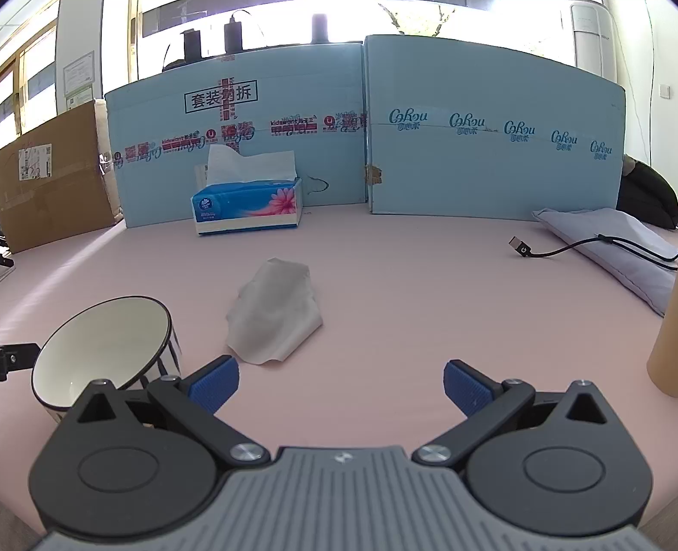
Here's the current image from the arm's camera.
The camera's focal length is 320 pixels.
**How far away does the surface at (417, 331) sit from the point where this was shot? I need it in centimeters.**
Roughly 24.2 cm from the viewpoint.

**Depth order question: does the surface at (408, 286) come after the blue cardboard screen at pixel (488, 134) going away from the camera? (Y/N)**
N

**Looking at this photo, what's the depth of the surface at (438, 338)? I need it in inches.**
That's 9.2 in.

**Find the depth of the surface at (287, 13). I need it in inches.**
About 74.7 in from the camera.

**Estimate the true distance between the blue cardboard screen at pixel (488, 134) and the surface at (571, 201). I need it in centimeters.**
Estimated: 19.5 cm.

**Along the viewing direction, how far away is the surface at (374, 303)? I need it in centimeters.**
Close to 27.8 cm.

